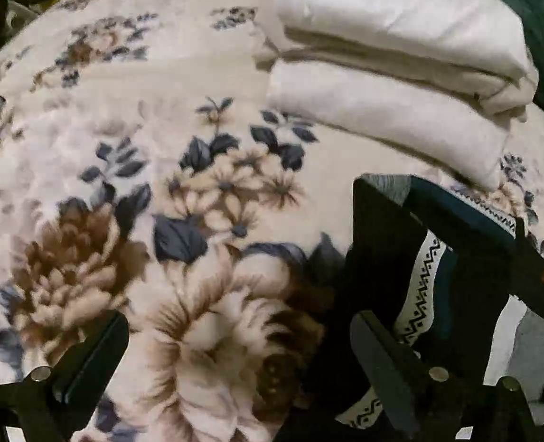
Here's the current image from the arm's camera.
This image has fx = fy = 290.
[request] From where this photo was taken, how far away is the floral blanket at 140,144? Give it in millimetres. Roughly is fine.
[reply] Around 230mm.
